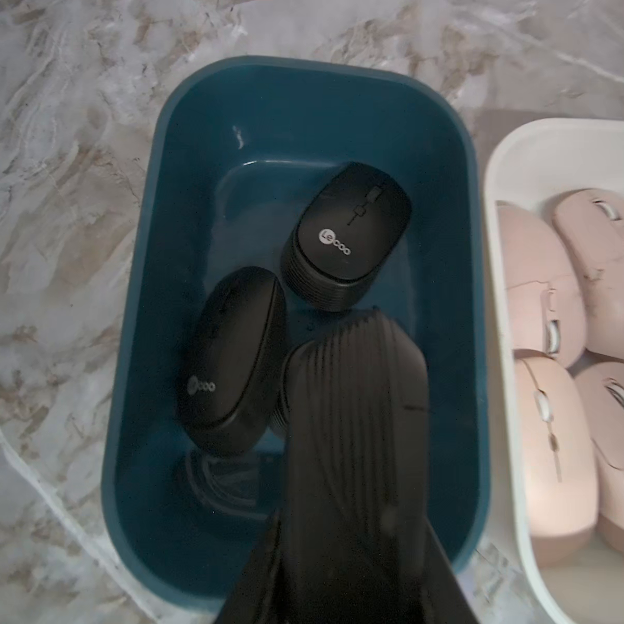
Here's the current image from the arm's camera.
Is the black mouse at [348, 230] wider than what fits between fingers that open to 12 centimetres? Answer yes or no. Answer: no
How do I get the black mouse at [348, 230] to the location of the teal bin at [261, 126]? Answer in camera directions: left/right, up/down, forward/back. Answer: left 5.2 centimetres, up 5.9 centimetres and forward 0.4 centimetres
